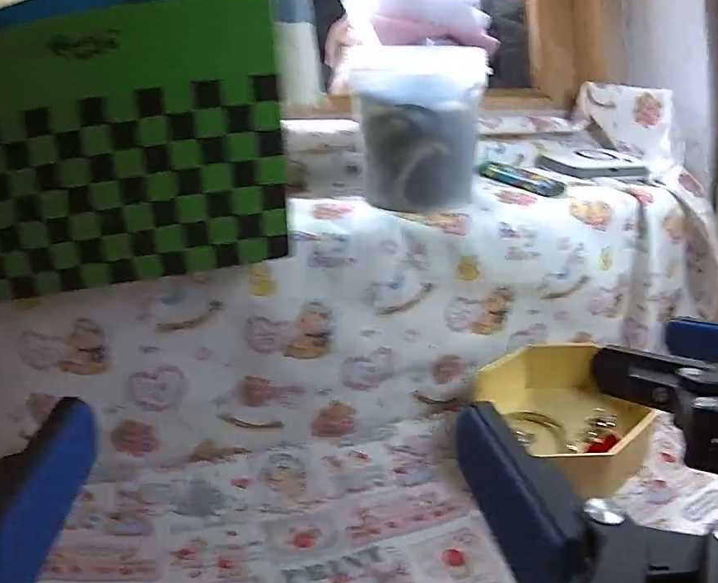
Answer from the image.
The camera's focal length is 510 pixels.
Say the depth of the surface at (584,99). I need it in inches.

17.7 in.

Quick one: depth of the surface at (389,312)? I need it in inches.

12.4 in.

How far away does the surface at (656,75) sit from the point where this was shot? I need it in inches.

16.3 in.

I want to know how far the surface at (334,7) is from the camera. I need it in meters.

0.483 m.

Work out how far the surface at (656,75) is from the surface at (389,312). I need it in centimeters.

37.8 cm.

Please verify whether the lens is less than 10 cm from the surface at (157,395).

No.

